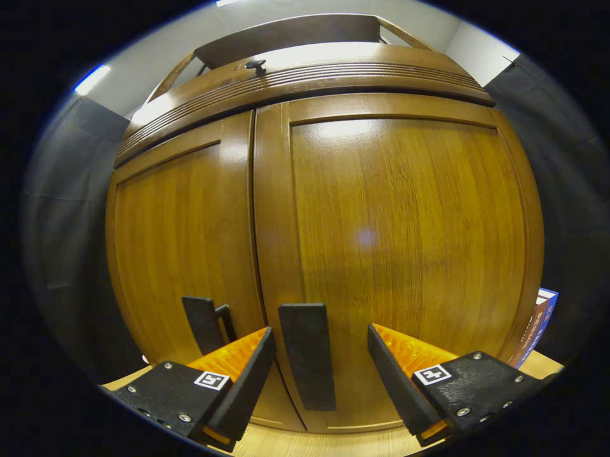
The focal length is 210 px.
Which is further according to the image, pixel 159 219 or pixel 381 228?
pixel 159 219

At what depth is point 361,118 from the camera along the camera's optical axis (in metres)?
0.15

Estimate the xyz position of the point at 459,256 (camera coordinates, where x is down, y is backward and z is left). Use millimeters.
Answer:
(25, -130, -125)

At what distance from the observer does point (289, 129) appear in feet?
0.54

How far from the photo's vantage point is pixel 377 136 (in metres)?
0.15

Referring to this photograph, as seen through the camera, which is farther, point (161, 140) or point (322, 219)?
point (161, 140)

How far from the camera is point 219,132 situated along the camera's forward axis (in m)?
0.18

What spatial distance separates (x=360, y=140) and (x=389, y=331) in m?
0.17

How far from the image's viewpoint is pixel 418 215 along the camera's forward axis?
0.459ft

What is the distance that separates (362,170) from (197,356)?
0.30m

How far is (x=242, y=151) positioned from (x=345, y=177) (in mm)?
99

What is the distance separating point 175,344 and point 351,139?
339mm

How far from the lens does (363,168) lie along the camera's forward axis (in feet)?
0.49

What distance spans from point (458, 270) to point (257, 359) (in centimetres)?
16.8

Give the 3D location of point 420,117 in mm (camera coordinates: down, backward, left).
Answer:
(-119, -140, -105)

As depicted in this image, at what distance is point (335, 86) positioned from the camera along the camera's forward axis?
0.16 metres

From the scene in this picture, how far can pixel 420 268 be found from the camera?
0.14 meters

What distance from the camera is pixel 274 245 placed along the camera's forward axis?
0.536 ft

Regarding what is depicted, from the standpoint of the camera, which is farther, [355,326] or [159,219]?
[159,219]

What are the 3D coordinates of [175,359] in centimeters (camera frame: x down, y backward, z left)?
(21.6, -19.2, 19.6)

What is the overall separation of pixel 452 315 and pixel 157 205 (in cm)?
33.3
